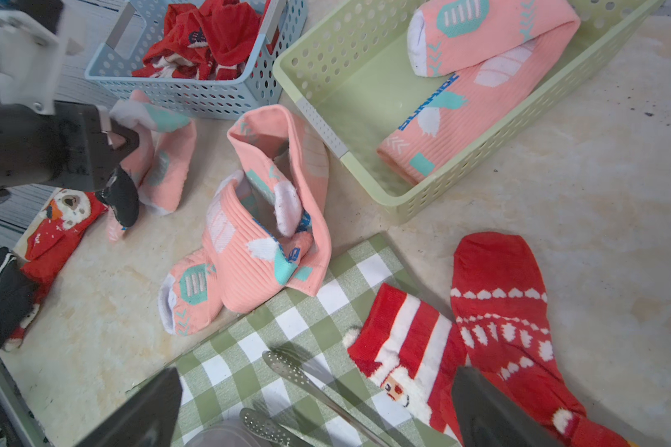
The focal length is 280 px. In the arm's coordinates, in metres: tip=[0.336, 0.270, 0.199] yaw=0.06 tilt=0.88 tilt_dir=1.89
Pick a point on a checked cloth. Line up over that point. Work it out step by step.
Checked cloth: pixel (300, 325)
Where the gripper would land: (375, 349)
Error right in the picture ≈ -0.073 m
Error up in the picture ≈ 0.017 m
Picture right, in the arm's axes = (cos(yaw), sin(yaw)) = (cos(0.06), sin(0.06)) = (0.998, 0.060)
Picture up, in the arm's axes = (-sin(yaw), cos(yaw)) = (-0.060, 0.998)
Move = error right × picture right + error up × picture up = -0.073 × (0.998, 0.060) + 0.017 × (-0.060, 0.998) = (-0.074, 0.013) m
Goal = tip + move = (0.336, 0.270) + (-0.074, 0.013) = (0.262, 0.283) m
Length of the move = √((-0.074)² + 0.013²) = 0.075 m
Lined up before the move (within 0.02 m)? 0.075 ≥ 0.02, so no
